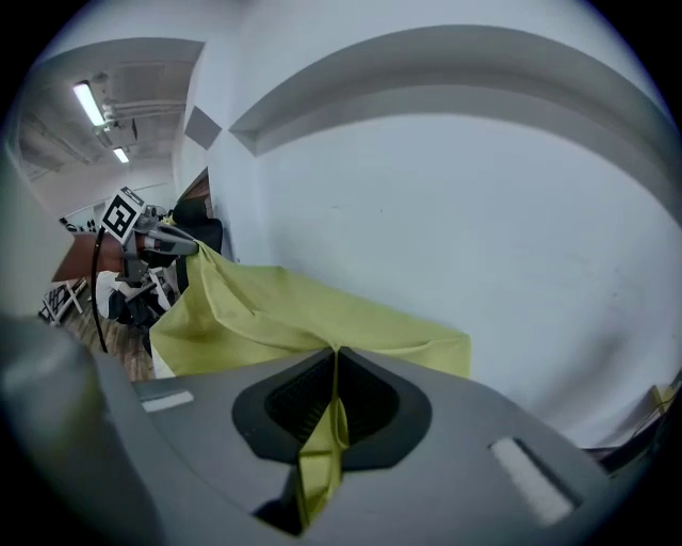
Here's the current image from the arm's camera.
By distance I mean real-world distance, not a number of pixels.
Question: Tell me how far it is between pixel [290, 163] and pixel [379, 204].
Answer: Around 18 in.

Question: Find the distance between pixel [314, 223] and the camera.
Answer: Maybe 26 in.

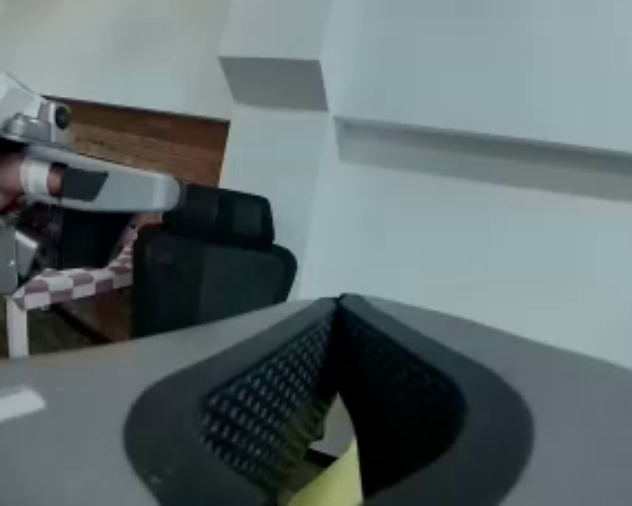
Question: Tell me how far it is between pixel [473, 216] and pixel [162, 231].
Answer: Around 41 in.

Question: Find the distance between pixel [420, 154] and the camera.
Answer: Maybe 45 in.

